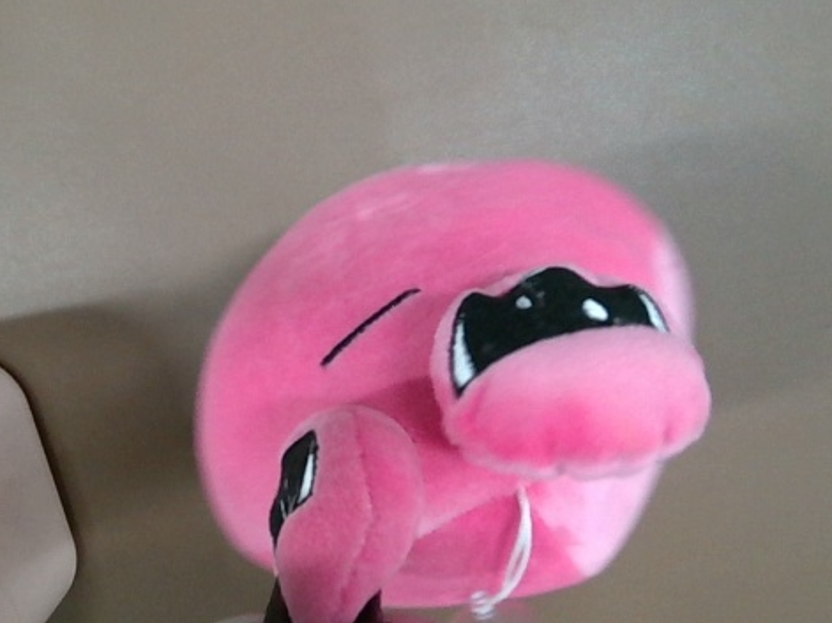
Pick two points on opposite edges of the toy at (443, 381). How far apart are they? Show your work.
Physical size: about 13.6 cm
Opposite edges: (345, 191), (551, 588)
Size in the image = sqrt((551 - 345)^2 + (588 - 191)^2) = 447 px
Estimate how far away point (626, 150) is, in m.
0.407
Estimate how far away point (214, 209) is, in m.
0.436
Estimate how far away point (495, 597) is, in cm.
18.5
